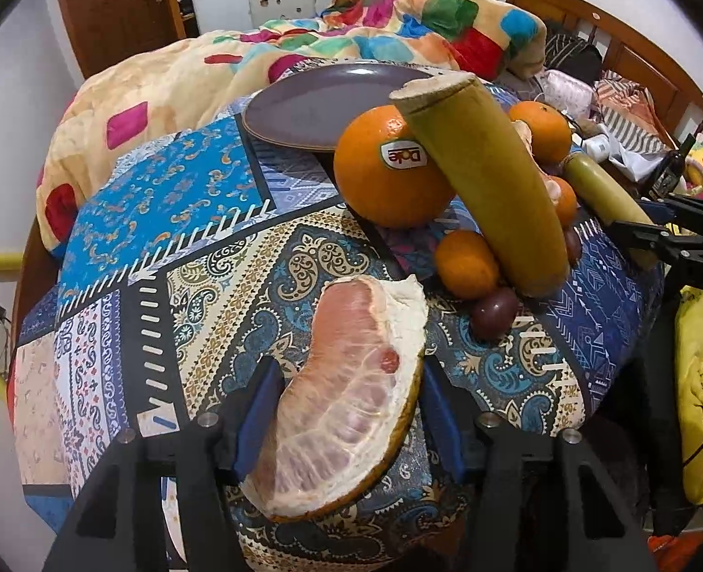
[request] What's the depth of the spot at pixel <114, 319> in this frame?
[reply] 13.9 centimeters
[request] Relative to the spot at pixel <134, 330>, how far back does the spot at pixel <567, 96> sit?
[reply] 45.7 centimeters
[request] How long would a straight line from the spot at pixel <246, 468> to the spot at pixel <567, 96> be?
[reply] 109.7 centimeters
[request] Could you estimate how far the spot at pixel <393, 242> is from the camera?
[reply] 15.8 centimeters
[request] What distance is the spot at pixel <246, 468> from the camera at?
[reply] 6.3 centimeters
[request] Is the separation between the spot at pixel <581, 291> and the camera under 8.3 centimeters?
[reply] No
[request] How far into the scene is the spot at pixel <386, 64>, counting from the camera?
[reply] 25.8 centimeters
